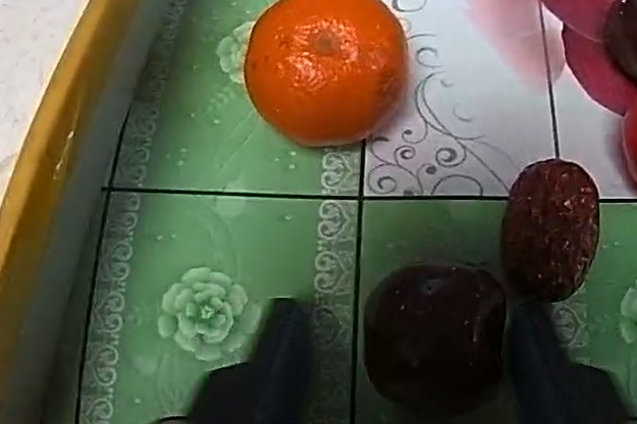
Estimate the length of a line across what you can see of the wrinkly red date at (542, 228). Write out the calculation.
Actual size ~ 2.0 cm
Edges: (502, 219), (599, 241)
Size in the image = sqrt((599 - 502)**2 + (241 - 219)**2) = 99 px
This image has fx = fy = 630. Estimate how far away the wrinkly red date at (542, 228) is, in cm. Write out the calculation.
Distance from the camera = focal length * actual size / size in the image = 630 * 2.0 / 99 = 12.7 cm
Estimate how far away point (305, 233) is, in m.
0.137
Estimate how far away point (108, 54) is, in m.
0.114
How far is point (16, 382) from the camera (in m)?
0.094
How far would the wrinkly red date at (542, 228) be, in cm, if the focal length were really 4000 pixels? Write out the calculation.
Distance from the camera = focal length * actual size / size in the image = 4000 * 2.0 / 99 = 80.8 cm
